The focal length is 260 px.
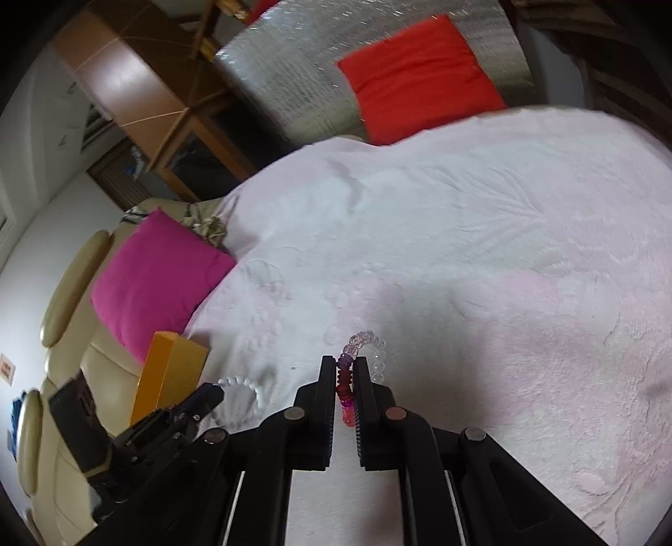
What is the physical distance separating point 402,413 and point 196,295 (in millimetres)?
606

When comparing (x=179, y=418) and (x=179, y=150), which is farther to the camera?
(x=179, y=150)

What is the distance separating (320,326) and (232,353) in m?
0.164

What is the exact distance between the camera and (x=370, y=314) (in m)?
0.253

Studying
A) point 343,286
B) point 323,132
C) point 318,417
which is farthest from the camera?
point 323,132

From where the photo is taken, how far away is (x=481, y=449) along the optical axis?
0.189 feet

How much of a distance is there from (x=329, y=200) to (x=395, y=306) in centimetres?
30.4

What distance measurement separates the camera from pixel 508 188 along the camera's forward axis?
24.0 centimetres

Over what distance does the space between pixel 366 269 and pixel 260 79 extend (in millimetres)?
934

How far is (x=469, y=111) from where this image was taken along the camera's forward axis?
0.467 m

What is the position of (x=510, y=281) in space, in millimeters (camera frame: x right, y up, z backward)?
(141, 11, -182)

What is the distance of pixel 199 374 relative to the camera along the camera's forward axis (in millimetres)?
366

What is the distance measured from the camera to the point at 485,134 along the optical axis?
337 millimetres

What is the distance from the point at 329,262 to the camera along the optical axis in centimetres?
34.7

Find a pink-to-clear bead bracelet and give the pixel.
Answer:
[366,349]

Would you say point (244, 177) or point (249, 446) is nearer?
point (249, 446)

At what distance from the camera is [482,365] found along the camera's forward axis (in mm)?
163

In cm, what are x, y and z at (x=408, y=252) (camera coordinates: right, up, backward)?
(7.4, 4.6, -26.9)
